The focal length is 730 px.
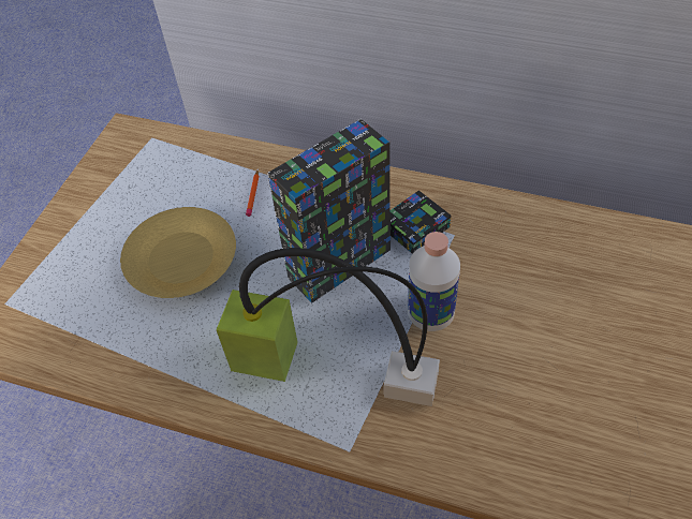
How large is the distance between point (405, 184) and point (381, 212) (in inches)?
7.31

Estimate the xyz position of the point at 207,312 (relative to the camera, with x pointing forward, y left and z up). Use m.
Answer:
(1.077, 0.203, -0.078)

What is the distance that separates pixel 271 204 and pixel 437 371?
41.5 centimetres

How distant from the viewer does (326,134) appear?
61.17 inches

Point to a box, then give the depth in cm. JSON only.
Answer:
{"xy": [335, 205], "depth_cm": 95.6}

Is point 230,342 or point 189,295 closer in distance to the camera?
point 230,342

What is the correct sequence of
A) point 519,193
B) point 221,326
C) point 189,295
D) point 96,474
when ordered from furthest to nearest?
point 96,474, point 519,193, point 189,295, point 221,326

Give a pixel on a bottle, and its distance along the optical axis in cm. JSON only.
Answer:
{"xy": [433, 282], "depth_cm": 94.5}

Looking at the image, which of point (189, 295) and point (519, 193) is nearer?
point (189, 295)

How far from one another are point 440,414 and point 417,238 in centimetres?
27.4

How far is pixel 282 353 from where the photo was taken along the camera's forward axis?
3.154ft

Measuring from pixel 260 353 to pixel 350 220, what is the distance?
8.55 inches

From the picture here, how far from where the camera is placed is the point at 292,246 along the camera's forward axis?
100.3 centimetres

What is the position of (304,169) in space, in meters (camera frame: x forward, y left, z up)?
(0.922, 0.053, 0.113)

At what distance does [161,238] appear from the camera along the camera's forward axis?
1.16 m

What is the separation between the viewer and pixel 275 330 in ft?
3.02

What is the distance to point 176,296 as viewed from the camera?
1.07 meters

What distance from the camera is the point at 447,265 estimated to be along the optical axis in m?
0.94

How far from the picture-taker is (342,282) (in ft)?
3.60

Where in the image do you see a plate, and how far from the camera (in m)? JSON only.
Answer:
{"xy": [178, 252], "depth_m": 1.142}
